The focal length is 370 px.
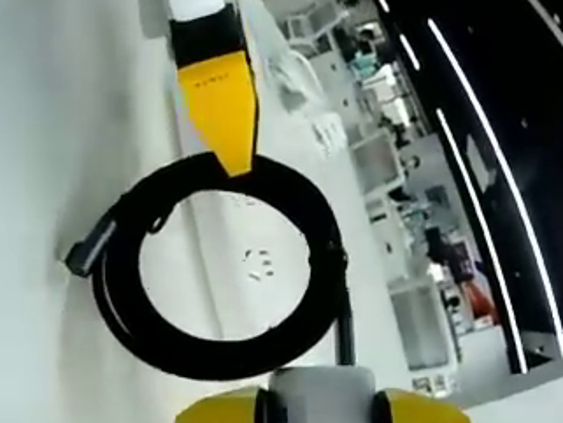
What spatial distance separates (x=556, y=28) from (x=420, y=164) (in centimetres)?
293.8

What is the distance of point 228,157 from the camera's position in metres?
0.146

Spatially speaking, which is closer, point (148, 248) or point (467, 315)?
point (148, 248)

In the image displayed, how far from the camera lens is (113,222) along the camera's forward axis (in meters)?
0.139

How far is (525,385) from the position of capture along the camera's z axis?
7.049 ft

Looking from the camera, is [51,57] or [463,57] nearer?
[51,57]

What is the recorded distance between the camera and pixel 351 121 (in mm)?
2822

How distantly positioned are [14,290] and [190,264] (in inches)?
4.55

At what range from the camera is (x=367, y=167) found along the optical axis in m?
2.561

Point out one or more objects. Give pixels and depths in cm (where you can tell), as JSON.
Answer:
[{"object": "strip", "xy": [120, 292], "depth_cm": 13.4}, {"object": "cable", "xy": [214, 337]}]

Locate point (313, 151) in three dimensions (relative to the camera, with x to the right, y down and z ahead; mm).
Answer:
(53, -103, 635)

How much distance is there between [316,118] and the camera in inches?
24.14

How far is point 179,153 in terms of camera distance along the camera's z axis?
235 mm

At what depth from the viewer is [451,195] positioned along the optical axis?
15.885ft

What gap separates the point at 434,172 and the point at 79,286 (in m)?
5.351

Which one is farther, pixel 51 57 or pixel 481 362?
pixel 481 362

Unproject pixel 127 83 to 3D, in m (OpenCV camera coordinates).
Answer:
(-0.091, -0.074, 0.195)

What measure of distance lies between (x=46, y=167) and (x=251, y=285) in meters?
0.129
